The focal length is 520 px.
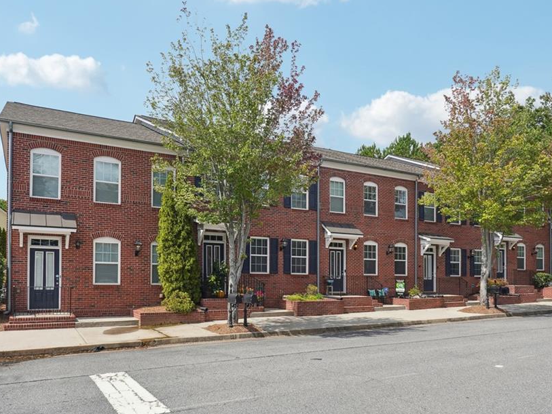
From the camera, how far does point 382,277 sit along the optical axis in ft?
77.7

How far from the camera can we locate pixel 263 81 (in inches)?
580

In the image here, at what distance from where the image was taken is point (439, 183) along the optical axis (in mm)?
21953

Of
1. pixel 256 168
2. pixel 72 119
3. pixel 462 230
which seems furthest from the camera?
pixel 462 230

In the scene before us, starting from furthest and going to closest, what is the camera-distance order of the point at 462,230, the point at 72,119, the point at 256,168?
the point at 462,230, the point at 72,119, the point at 256,168

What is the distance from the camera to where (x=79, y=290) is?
54.5 ft

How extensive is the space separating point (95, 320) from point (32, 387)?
7643mm

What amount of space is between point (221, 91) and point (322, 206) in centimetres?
873

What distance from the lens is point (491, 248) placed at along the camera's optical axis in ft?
76.4

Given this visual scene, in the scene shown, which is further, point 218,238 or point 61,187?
point 218,238

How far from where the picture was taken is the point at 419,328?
17.3 m

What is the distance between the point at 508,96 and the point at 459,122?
2096 millimetres

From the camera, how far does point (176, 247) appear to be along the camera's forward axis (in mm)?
16809

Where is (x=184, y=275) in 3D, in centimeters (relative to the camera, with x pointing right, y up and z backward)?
(-301, -226, -1685)

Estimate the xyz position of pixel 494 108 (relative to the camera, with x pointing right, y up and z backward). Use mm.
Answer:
(8869, 3981, -21317)

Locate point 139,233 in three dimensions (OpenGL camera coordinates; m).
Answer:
(-4.75, -0.91, -17.87)

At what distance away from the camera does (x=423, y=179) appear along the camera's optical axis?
2446 centimetres

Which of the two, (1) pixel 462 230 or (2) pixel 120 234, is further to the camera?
(1) pixel 462 230

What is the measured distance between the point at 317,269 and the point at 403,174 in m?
6.80

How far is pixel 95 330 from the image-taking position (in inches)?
574

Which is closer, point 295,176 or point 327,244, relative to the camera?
point 295,176

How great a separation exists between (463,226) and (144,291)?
17.5 meters

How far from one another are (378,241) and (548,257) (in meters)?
14.4
